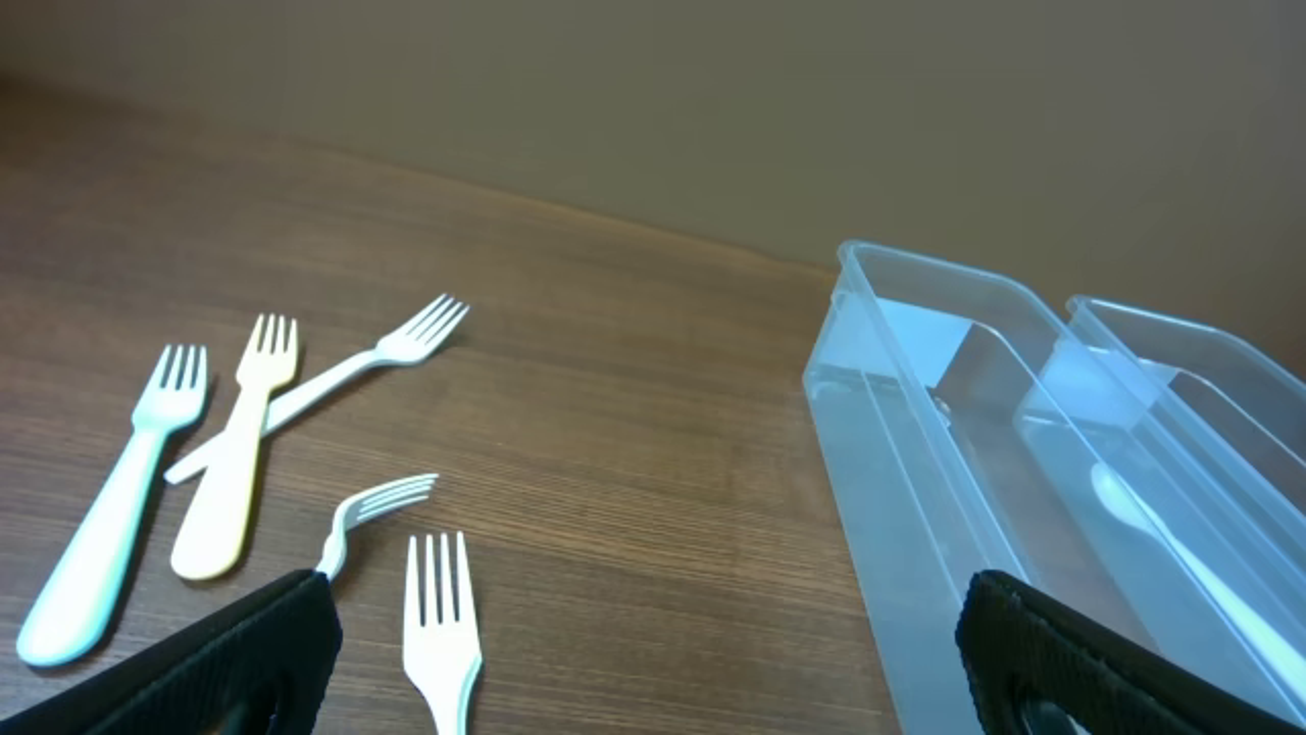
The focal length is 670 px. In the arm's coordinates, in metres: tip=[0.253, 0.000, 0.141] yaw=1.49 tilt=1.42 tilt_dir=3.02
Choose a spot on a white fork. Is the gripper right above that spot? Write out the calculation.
White fork: at (70, 613)
Going straight down, the gripper lands: below the picture
Gap right in the picture ≈ -0.159 m
Gap up in the picture ≈ 0.071 m
Picture right, in the arm's axes = (cos(yaw), sin(yaw)) = (cos(1.49), sin(1.49)) = (0.081, 0.997)
Picture up, in the arm's axes = (-sin(yaw), cos(yaw)) = (-0.997, 0.081)
Move = gap right · picture right + gap up · picture up = -0.159 · (0.081, 0.997) + 0.071 · (-0.997, 0.081) = (-0.084, -0.153) m
Target = tip + move = (0.253, 0.000) + (-0.084, -0.153) = (0.169, -0.153) m
Length of the move = √((-0.084)² + (-0.153)²) = 0.175 m
Lined up (within 0.02 m)? 0.175 ≥ 0.02, so no
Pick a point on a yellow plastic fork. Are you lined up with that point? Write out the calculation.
Yellow plastic fork: at (211, 540)
Going straight down, the gripper lands: below the picture
Gap right in the picture ≈ -0.135 m
Gap up in the picture ≈ 0.107 m
Picture right, in the arm's axes = (cos(yaw), sin(yaw)) = (cos(1.49), sin(1.49)) = (0.081, 0.997)
Picture up, in the arm's axes = (-sin(yaw), cos(yaw)) = (-0.997, 0.081)
Move = gap right · picture right + gap up · picture up = -0.135 · (0.081, 0.997) + 0.107 · (-0.997, 0.081) = (-0.118, -0.126) m
Target = tip + move = (0.253, 0.000) + (-0.118, -0.126) = (0.135, -0.126) m
Length of the move = √((-0.118)² + (-0.126)²) = 0.173 m
Lined up (within 0.02 m)? 0.173 ≥ 0.02, so no
